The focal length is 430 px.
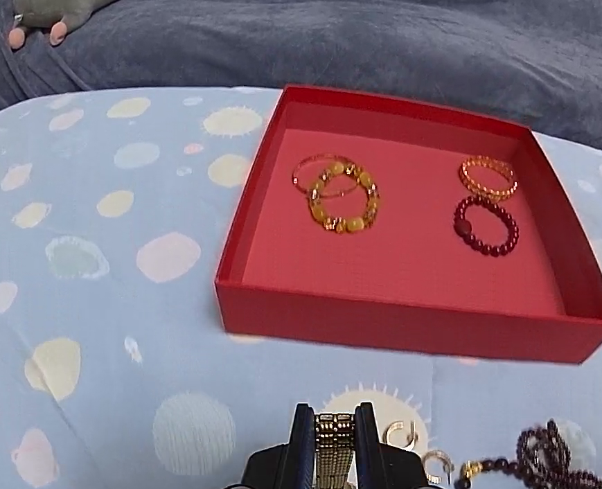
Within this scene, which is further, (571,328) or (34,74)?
(34,74)

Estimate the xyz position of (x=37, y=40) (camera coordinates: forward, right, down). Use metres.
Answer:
(0.833, -0.660, -0.534)

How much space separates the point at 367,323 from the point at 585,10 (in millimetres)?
1319

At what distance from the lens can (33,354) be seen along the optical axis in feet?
0.766

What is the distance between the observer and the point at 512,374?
0.236 m

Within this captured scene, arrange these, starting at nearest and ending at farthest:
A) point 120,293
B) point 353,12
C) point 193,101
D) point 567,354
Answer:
1. point 567,354
2. point 120,293
3. point 193,101
4. point 353,12

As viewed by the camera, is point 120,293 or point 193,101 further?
point 193,101

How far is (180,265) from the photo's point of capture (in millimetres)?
290

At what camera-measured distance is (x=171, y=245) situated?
303 mm

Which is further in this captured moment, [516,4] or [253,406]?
[516,4]

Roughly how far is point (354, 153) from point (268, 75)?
540mm

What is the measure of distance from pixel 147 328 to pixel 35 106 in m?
0.436

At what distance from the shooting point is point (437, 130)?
1.291 ft

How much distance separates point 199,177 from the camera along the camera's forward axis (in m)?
0.361

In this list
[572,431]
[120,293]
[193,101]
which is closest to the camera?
[572,431]

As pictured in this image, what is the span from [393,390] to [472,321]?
0.060 metres

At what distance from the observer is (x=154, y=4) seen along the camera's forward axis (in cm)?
93.0

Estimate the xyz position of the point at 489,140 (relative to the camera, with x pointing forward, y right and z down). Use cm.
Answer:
(39.0, 18.5, -10.9)

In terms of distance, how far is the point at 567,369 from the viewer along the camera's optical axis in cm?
23.7

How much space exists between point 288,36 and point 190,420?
2.648 ft

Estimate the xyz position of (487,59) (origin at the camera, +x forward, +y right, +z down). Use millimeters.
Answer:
(806, 391, -418)

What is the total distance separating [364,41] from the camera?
0.814 metres

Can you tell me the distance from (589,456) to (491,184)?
0.260 metres
